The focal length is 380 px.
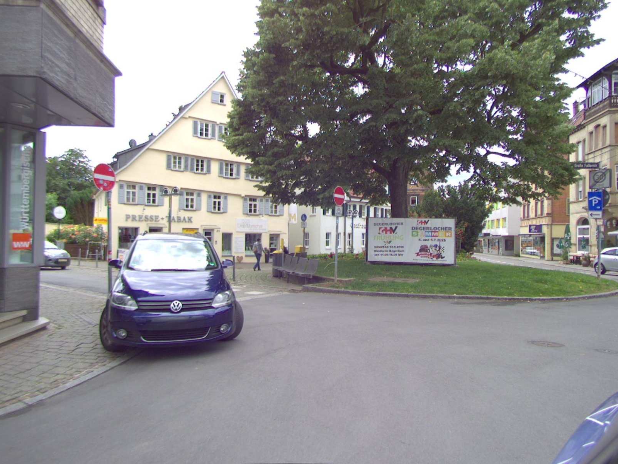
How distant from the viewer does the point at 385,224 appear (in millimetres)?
15993

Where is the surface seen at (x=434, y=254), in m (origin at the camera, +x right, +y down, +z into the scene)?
(5.01, 0.86, 15.65)

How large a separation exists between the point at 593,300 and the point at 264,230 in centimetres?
2257

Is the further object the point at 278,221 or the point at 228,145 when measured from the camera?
the point at 278,221

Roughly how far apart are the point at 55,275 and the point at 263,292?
9323 millimetres

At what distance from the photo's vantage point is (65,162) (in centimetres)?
4439

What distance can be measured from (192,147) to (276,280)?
15407 mm

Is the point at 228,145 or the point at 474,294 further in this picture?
the point at 228,145

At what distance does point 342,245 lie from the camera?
1351 inches

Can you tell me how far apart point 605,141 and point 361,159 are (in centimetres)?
2632

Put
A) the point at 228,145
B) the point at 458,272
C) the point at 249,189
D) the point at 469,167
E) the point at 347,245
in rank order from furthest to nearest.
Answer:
1. the point at 347,245
2. the point at 249,189
3. the point at 228,145
4. the point at 469,167
5. the point at 458,272

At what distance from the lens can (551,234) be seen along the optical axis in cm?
4280

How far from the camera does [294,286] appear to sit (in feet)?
39.9

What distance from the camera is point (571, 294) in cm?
996

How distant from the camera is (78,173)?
44813 mm

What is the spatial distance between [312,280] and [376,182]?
9565 mm

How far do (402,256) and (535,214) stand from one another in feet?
131

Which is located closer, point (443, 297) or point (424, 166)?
point (443, 297)

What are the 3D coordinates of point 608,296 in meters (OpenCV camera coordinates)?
(7.65, 1.58, 10.22)

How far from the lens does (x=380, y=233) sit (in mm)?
16018

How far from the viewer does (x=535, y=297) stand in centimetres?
978

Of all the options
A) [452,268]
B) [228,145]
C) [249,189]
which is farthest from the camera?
[249,189]

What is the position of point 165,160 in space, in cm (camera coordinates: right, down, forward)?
(-971, -465, 2536)
